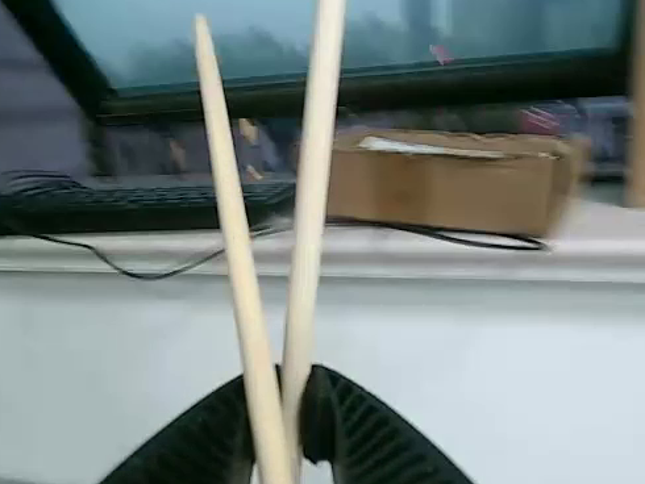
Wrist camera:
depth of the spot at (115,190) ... 20.9 inches
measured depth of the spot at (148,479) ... 3.5 inches
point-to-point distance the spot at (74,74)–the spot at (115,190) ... 19.3 inches
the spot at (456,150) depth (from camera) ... 15.1 inches
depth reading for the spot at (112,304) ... 20.5 inches
